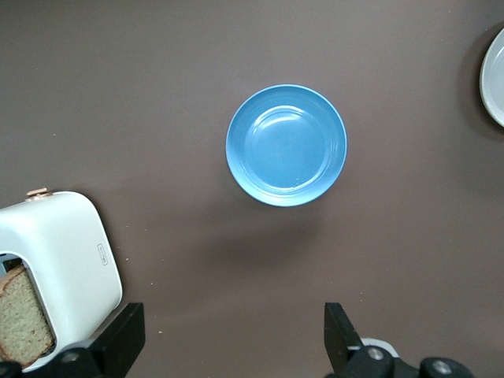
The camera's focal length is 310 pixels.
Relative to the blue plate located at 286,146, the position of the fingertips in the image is lower.
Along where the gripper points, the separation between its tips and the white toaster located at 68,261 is 25.8 cm.
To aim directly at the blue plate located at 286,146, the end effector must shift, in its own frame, up.
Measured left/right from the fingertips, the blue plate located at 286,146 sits 6.3 cm right.
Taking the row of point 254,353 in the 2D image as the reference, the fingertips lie above it.
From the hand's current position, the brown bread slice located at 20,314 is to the left.
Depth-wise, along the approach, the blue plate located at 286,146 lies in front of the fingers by 36.6 cm.
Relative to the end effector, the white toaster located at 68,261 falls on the left.
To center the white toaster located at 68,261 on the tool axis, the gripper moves 25.3 cm left and 5.8 cm down.
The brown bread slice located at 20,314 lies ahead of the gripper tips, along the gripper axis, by 19.7 cm.
